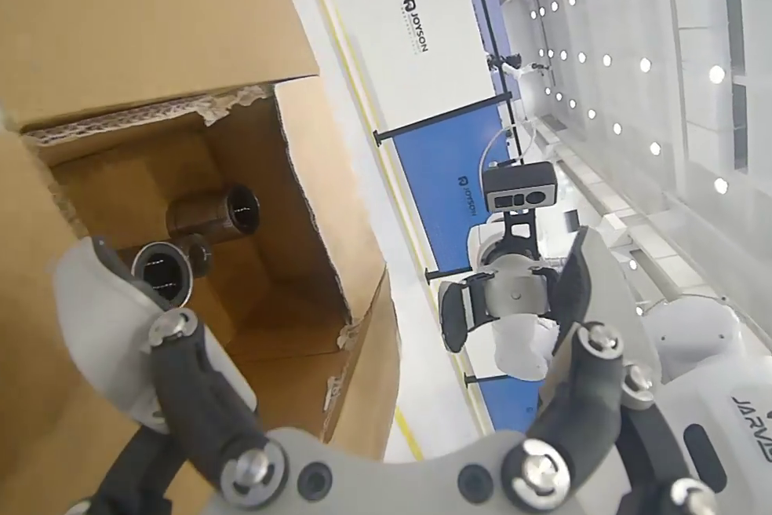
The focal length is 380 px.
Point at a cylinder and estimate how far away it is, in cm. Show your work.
Pixel: (222, 214)
Opposite edges: (207, 192), (218, 241)
Apparent span = √((218 − 207)² + (241 − 192)²) = 50 px
Actual span ≈ 4.8 cm
Distance from the camera = focal length × actual span / apparent span = 380 × 4.8 / 50 = 36.5 cm
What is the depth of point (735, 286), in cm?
503.7
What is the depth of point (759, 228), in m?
4.63
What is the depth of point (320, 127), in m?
0.36
